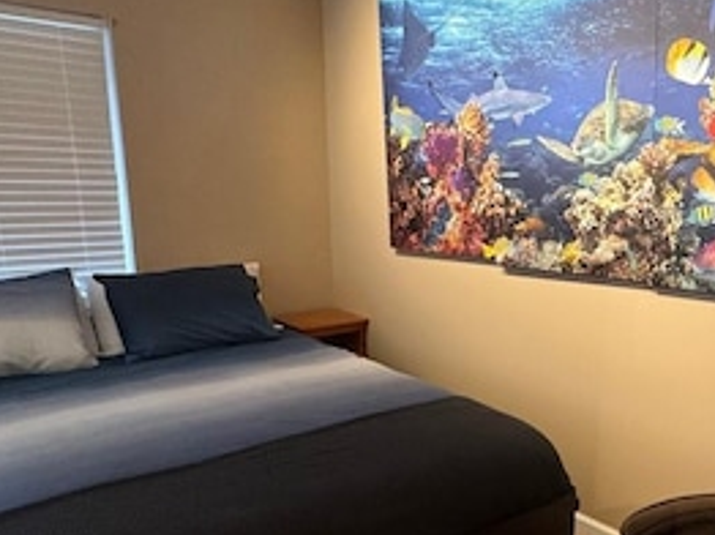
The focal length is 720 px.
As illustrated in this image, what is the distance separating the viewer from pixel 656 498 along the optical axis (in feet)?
7.70

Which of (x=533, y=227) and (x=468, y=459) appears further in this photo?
(x=533, y=227)

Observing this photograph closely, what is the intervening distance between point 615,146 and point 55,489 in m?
1.86

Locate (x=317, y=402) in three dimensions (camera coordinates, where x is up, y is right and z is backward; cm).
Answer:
(-44, -10, -241)

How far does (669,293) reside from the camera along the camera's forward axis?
2210 millimetres

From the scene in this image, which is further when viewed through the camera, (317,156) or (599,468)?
(317,156)

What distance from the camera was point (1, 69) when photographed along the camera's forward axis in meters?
3.39

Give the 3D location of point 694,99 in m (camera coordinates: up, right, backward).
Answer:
(0.52, 1.03, -2.07)

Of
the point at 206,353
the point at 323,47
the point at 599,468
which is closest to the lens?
the point at 599,468

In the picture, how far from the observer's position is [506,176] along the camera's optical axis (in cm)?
281

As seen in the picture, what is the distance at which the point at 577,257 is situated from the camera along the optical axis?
253cm

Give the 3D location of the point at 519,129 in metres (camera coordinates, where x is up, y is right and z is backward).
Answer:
(0.52, 0.64, -2.74)

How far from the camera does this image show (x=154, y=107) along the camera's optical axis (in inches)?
143

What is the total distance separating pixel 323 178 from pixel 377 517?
8.16ft

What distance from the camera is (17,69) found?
3419 mm

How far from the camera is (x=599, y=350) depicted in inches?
98.9

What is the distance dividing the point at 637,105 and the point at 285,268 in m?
2.20

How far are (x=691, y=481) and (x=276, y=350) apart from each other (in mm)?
1736

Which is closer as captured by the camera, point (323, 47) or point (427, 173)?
point (427, 173)

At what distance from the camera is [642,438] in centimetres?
239

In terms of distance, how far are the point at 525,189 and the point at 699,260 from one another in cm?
82

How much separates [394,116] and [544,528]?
2.03m

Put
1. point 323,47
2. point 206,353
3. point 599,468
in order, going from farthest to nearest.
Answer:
point 323,47
point 206,353
point 599,468
